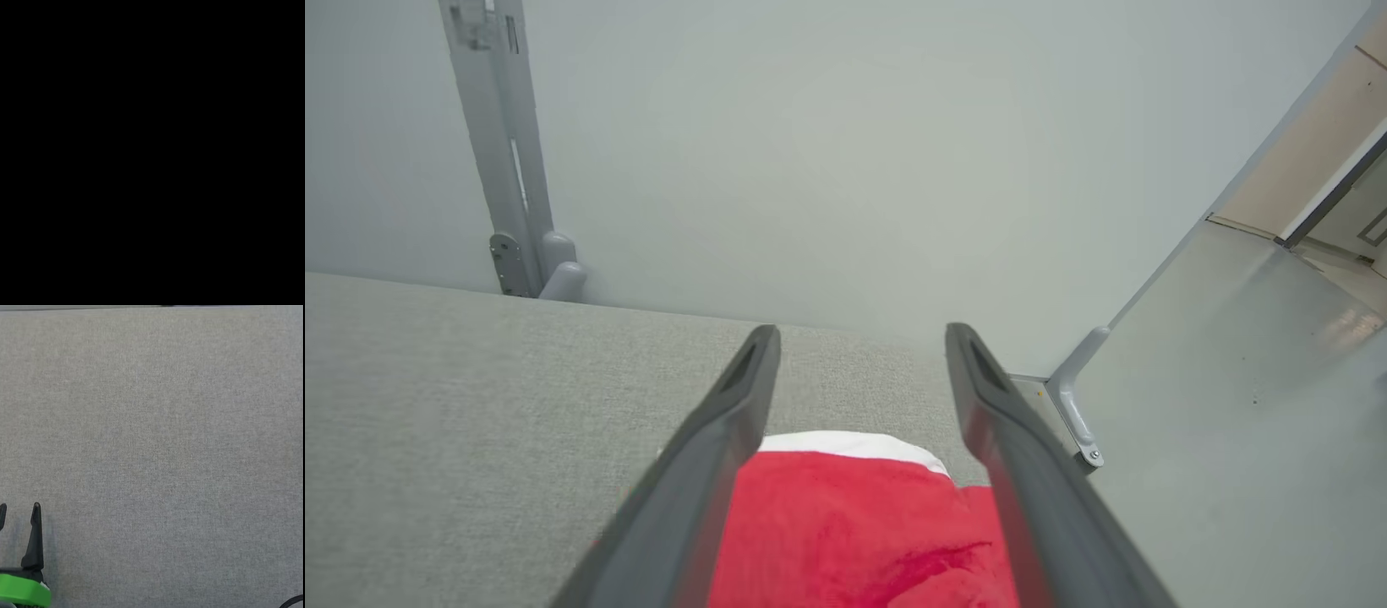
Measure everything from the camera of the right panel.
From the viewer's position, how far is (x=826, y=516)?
194 mm

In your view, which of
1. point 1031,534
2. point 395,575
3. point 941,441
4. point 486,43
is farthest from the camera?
point 486,43

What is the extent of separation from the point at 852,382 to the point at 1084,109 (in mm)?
464

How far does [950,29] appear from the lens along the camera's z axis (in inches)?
18.09

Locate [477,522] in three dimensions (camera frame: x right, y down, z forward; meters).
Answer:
(-0.183, 0.111, 0.198)

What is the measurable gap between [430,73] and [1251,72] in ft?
3.180

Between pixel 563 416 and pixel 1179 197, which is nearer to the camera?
pixel 563 416

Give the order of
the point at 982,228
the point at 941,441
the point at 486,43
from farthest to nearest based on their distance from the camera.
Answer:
1. the point at 982,228
2. the point at 486,43
3. the point at 941,441

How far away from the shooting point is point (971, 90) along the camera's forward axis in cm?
50.2

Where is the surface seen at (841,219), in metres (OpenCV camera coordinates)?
(-0.007, -0.115, 0.596)

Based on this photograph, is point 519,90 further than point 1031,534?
Yes

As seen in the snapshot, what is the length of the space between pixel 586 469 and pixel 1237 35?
2.577 ft

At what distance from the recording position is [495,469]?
0.719ft

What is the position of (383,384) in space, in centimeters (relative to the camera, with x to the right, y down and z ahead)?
(-28.0, 5.1, 23.8)

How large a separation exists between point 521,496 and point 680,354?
137 millimetres

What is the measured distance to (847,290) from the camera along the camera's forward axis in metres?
0.674

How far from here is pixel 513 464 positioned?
22.5 centimetres

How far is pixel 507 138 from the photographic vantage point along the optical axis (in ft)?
1.582

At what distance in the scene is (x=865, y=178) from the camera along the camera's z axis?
1.840ft

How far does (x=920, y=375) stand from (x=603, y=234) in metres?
0.474

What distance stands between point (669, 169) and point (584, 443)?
38.6 centimetres

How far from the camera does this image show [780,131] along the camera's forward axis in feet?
1.680

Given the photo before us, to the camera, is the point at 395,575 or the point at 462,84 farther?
the point at 462,84
